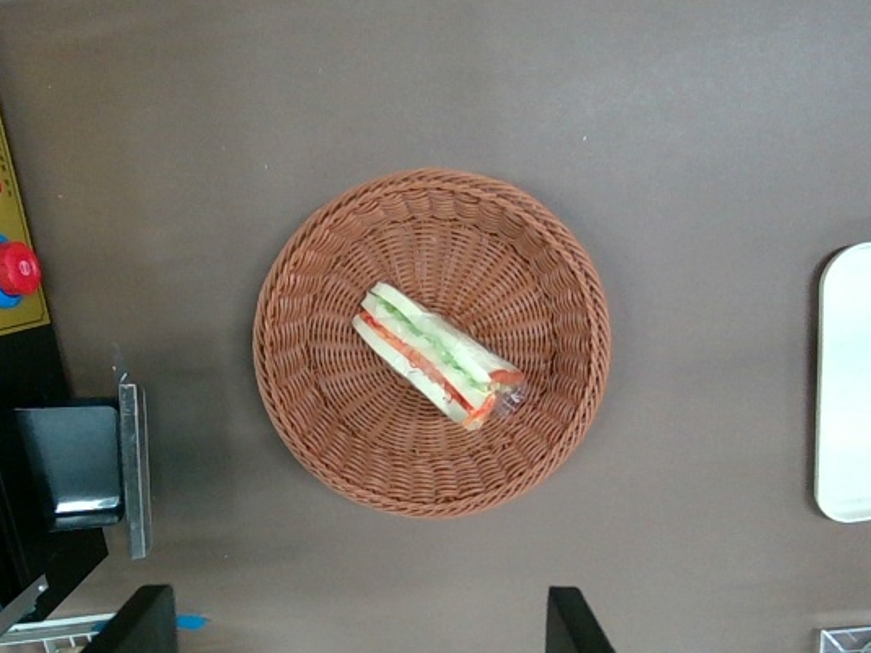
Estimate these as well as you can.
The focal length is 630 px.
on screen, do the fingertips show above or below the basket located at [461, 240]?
below

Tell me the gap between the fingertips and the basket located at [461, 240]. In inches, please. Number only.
16.4

